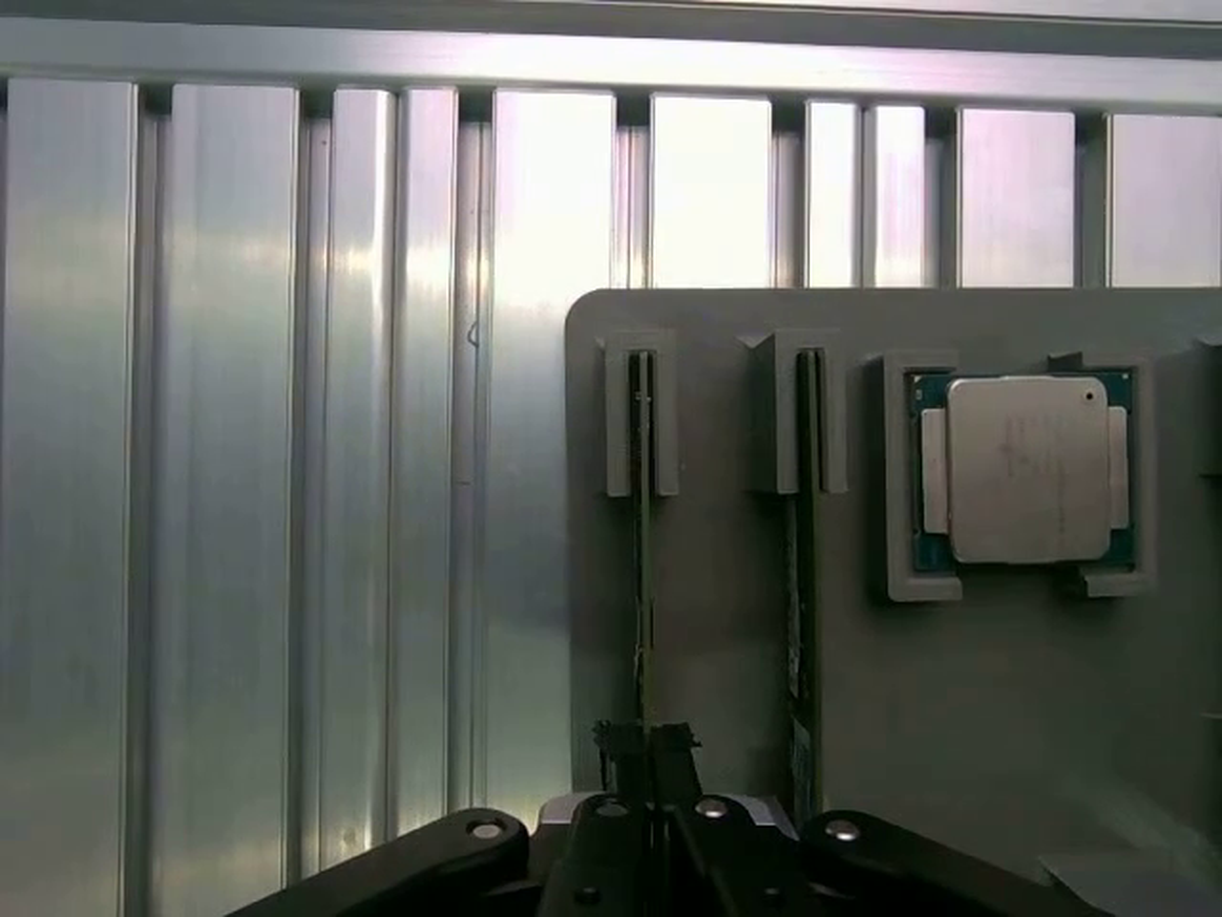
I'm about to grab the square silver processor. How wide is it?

0.038 m

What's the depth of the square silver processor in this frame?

0.170 m

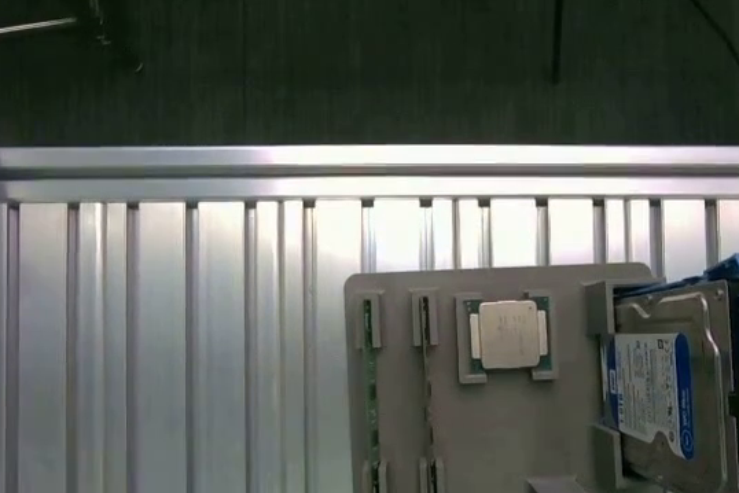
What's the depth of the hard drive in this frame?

0.237 m

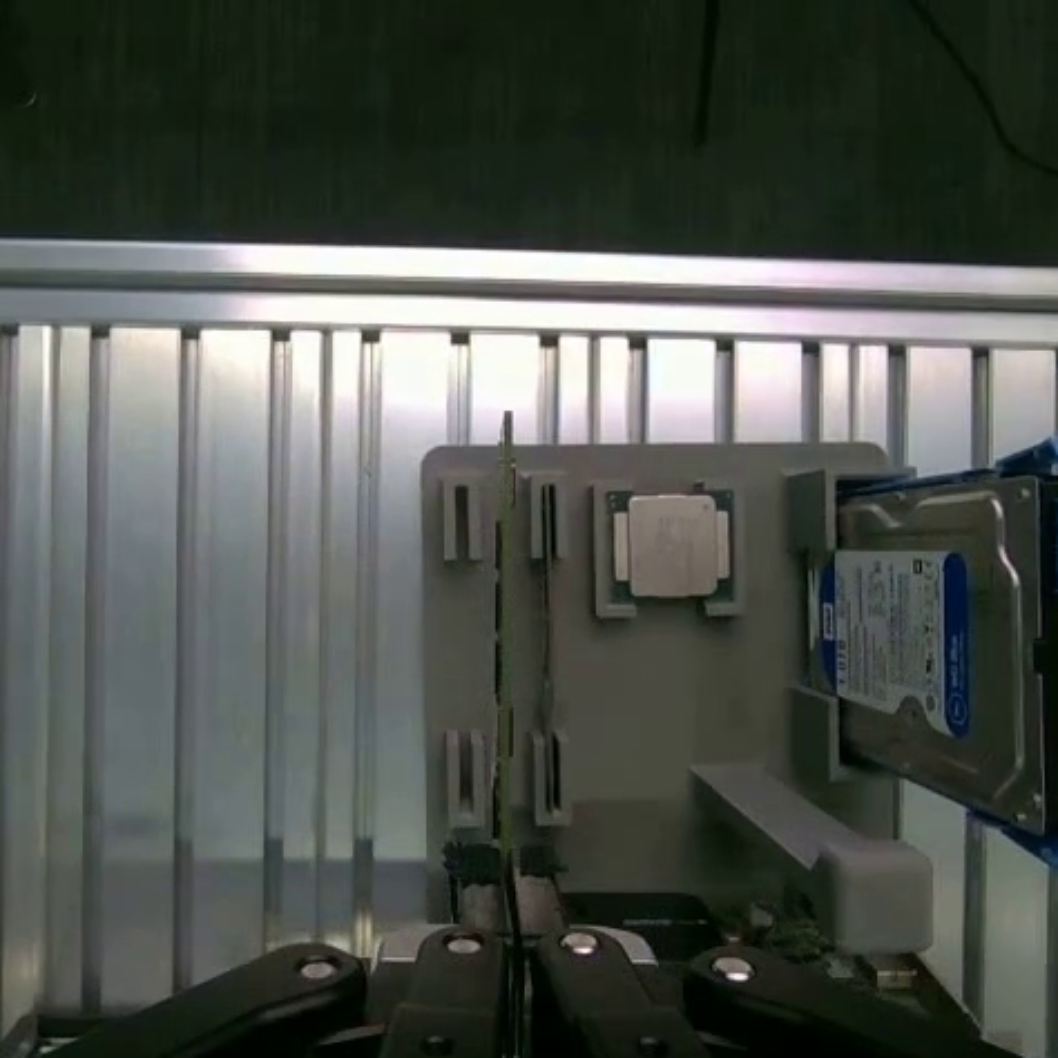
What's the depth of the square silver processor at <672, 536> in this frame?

0.371 m

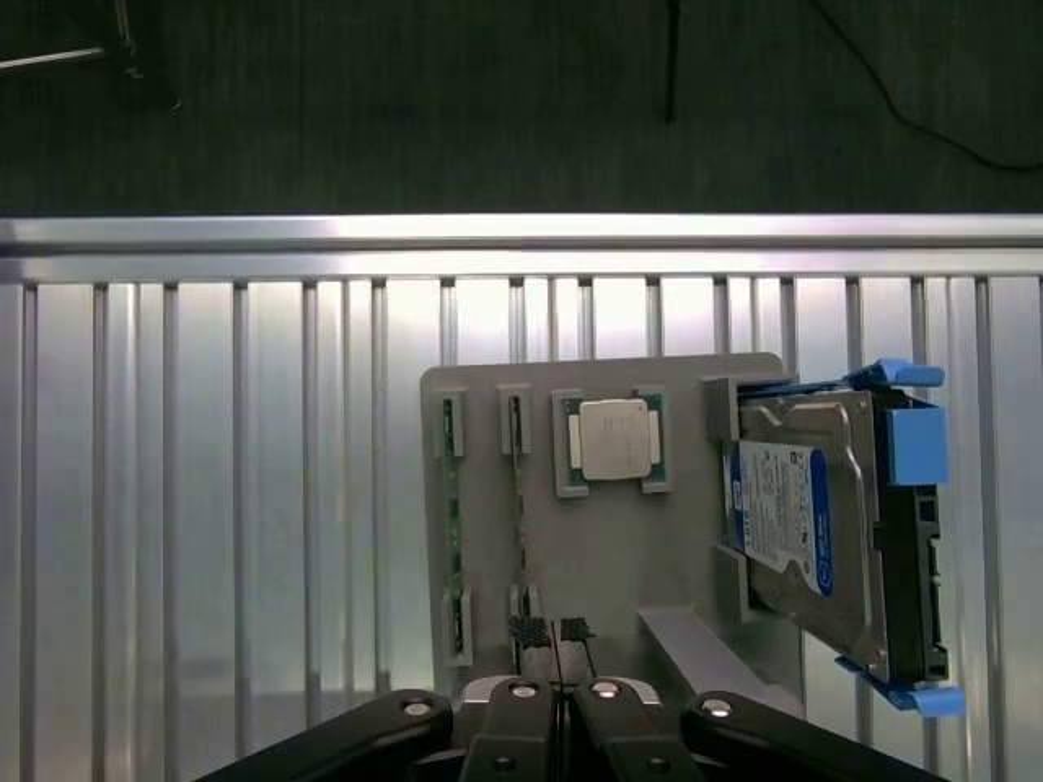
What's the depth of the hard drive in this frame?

0.242 m

